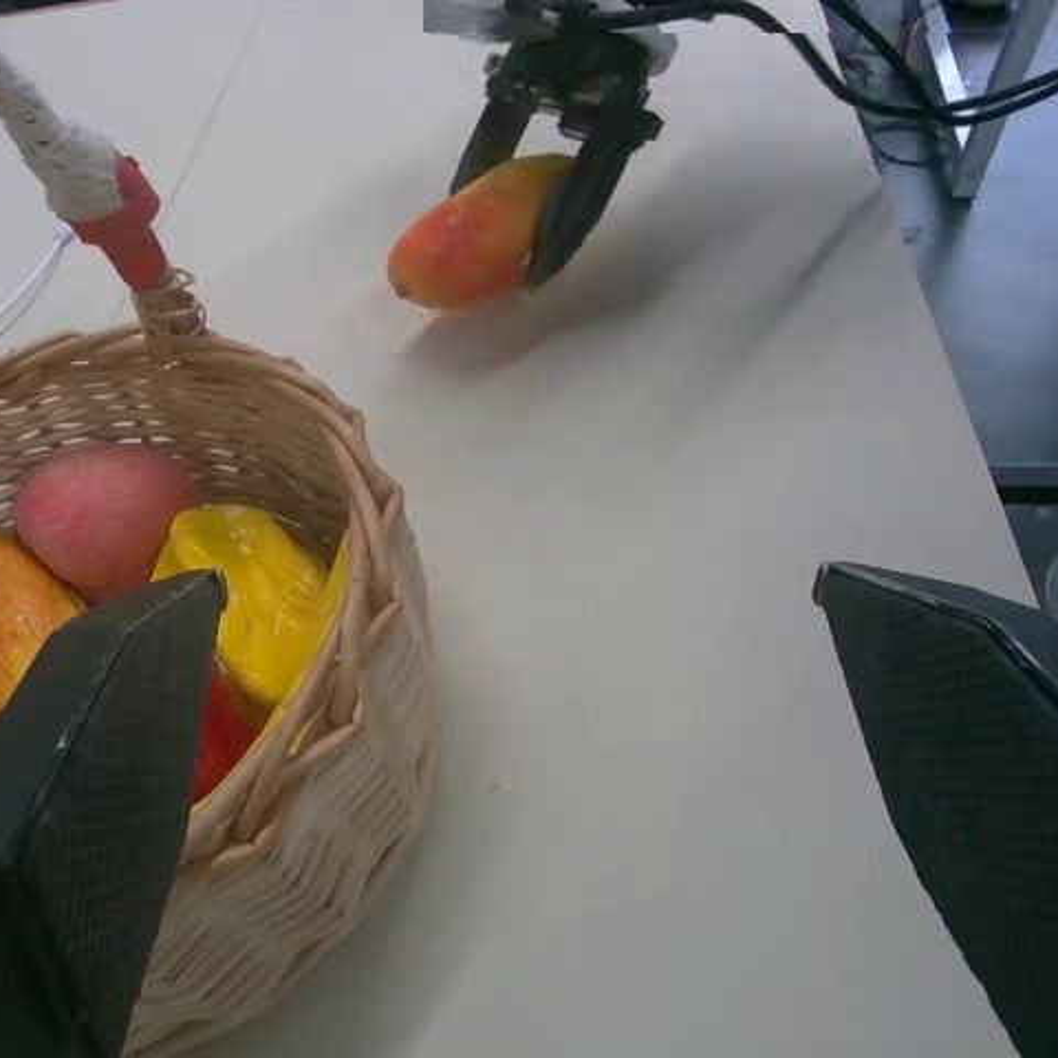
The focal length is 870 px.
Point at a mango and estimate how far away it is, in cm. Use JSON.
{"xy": [461, 236], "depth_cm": 35.8}
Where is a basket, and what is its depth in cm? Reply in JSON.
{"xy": [355, 660], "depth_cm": 17.6}
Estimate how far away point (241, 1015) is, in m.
0.220
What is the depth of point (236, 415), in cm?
28.0
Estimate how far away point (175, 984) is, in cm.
19.1
